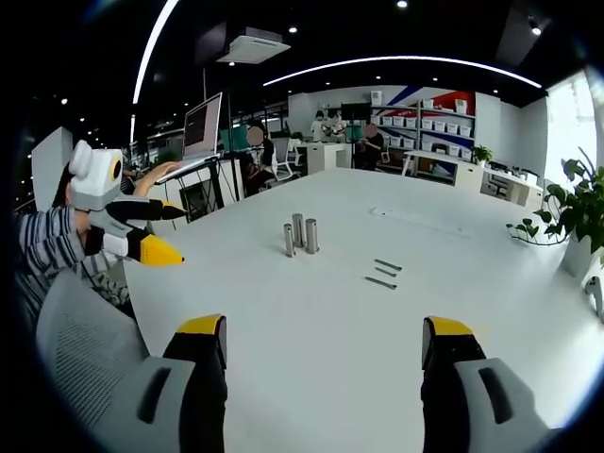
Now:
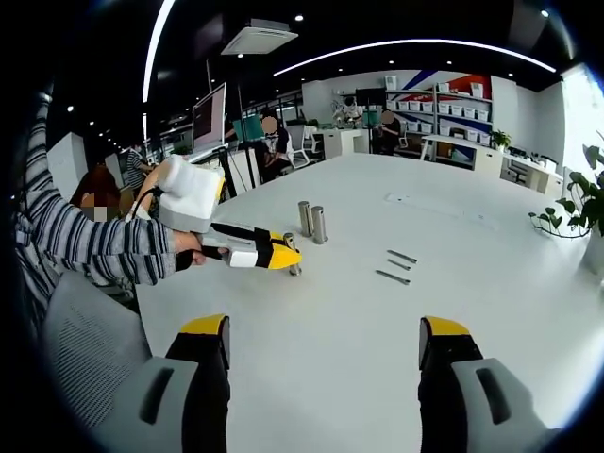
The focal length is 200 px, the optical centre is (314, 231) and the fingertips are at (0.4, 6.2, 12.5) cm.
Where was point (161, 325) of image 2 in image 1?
[155, 330]
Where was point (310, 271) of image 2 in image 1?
[301, 278]
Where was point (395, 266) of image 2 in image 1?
[382, 273]
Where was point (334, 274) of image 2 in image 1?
[326, 280]
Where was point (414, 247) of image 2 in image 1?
[400, 256]
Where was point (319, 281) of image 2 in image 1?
[310, 288]
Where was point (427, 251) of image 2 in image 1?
[411, 261]
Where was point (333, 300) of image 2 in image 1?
[327, 304]
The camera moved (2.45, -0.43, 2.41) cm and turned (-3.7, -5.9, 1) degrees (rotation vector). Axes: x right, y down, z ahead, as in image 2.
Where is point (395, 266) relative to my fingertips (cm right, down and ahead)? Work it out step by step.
In image 1: (382, 273)
Lens distortion: too large to triangulate
Estimated depth ≈ 28.0 cm
Right of the camera ≈ 12.2 cm
Down from the camera ≈ 5.2 cm
Offset = (right, down, depth) - fingertips = (12.2, 5.2, 28.0) - (0.4, 6.2, 12.5) = (11.8, -1.0, 15.5) cm
Would closing now pinch that exact spot? no
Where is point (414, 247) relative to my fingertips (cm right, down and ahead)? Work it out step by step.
In image 1: (400, 256)
Lens distortion: too large to triangulate
Estimated depth ≈ 30.9 cm
Right of the camera ≈ 17.0 cm
Down from the camera ≈ 2.8 cm
Offset = (right, down, depth) - fingertips = (17.0, 2.8, 30.9) - (0.4, 6.2, 12.5) = (16.6, -3.4, 18.4) cm
Would closing now pinch that exact spot? no
